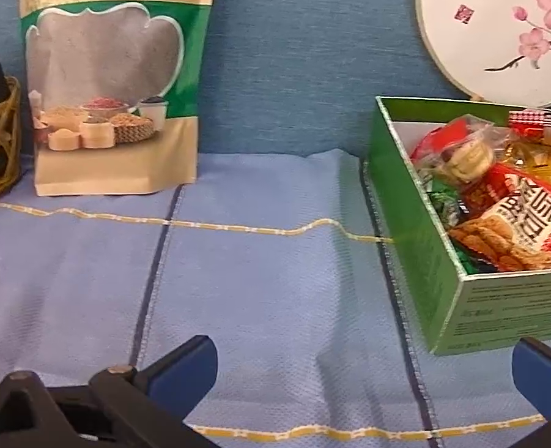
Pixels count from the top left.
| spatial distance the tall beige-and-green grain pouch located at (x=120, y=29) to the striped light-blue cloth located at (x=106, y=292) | 7.3 inches |
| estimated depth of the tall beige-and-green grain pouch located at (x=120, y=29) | 11.8 inches |
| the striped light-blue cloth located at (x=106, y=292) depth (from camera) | 10.6 inches |
